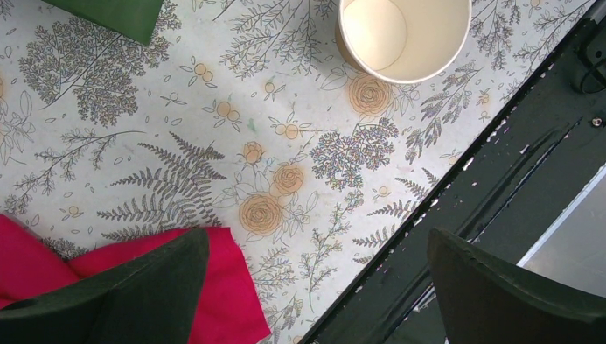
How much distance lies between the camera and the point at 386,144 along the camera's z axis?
345mm

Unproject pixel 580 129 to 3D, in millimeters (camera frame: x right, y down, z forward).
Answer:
(275, -42, 355)

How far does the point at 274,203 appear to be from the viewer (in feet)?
1.136

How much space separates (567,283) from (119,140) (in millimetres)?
473

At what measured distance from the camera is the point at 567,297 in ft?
0.244

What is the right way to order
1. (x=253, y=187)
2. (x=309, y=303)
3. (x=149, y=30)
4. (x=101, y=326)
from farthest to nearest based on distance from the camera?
(x=309, y=303) > (x=253, y=187) > (x=149, y=30) > (x=101, y=326)

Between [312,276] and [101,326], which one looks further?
[312,276]

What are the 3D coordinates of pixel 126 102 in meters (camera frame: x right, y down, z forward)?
(-0.145, -0.057, 0.320)

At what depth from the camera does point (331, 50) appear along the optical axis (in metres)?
0.326

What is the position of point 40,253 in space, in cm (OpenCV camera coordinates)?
(-21.8, 6.8, 32.1)

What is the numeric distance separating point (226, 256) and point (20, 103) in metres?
0.206

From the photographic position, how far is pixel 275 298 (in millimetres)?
364

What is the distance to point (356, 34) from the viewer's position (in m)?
0.319

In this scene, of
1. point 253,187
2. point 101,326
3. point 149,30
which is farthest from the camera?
point 253,187

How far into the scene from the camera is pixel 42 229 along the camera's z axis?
0.333 m

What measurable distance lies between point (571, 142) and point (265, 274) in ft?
1.077

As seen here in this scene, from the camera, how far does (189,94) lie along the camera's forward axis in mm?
323

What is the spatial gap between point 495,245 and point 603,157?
0.142 meters

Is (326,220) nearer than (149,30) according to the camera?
No

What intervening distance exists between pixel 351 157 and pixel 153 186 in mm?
176

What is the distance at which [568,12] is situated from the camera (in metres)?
0.336

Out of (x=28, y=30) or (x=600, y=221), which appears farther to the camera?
(x=600, y=221)

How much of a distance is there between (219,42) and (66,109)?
0.136 meters
